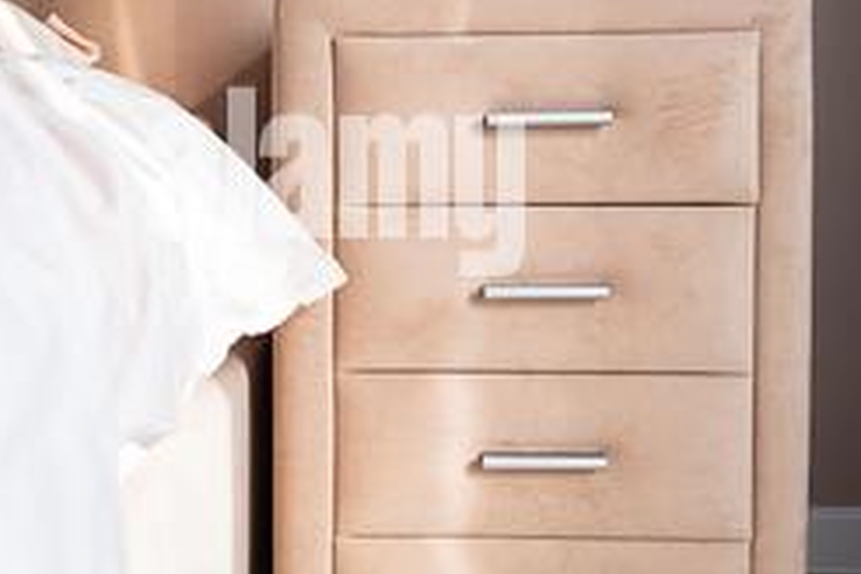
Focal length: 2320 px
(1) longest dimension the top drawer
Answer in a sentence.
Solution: The length of the top drawer is about 0.35 m.
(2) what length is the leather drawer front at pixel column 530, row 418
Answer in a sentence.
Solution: From one end to the other, the leather drawer front at pixel column 530, row 418 is roughly 0.35 m.
